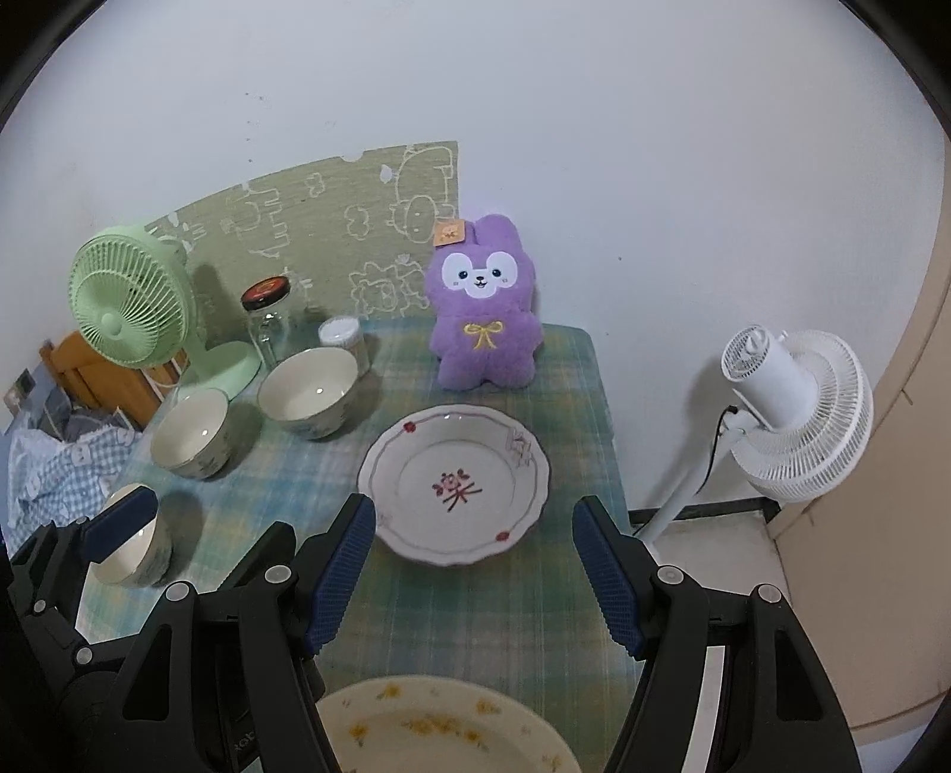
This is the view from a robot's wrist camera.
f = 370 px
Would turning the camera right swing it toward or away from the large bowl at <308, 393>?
away from

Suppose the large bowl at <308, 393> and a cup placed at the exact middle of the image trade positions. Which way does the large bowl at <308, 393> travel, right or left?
right

